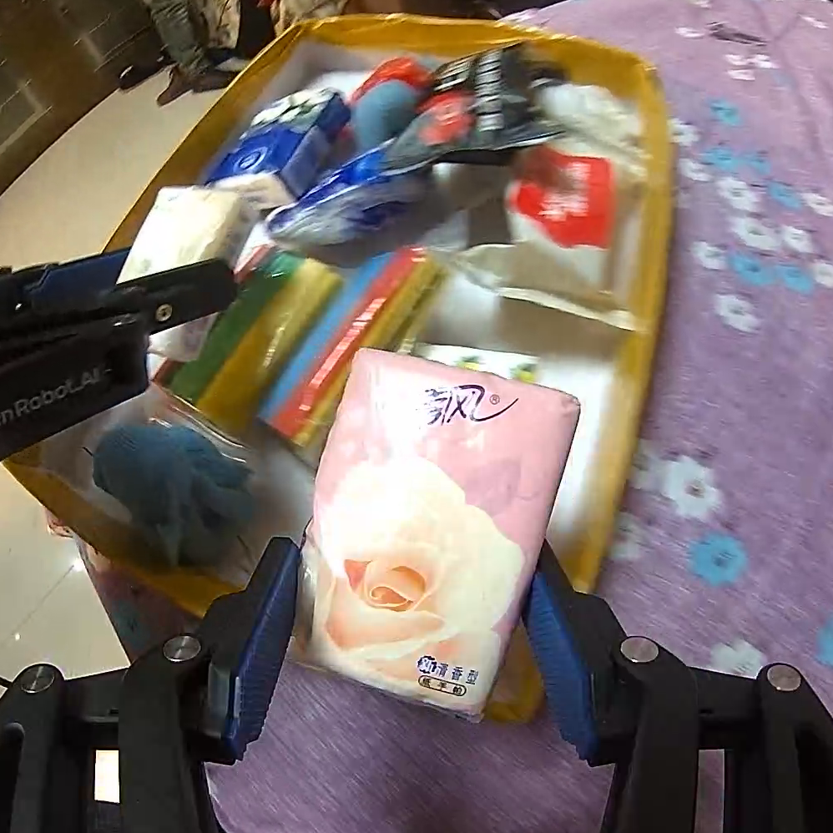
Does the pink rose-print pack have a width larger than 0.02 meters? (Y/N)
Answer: Y.
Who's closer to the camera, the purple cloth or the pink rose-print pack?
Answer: pink rose-print pack
